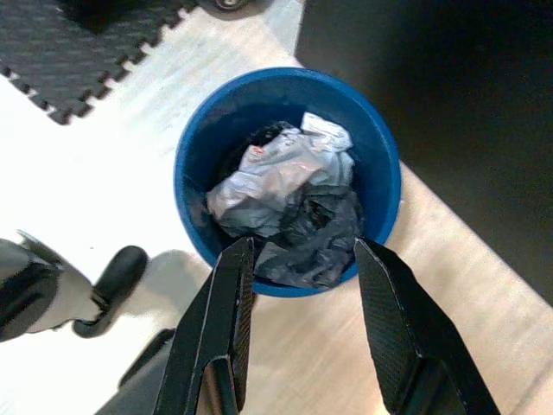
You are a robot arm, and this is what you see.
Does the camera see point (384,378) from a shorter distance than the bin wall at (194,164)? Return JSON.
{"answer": true}
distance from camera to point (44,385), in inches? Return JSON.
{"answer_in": 25.2}
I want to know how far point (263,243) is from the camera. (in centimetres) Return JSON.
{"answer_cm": 61.4}
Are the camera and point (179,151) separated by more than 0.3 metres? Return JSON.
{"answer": true}
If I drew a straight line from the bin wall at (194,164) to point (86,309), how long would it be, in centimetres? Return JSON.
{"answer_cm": 27.8}
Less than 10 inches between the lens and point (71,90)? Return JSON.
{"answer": false}
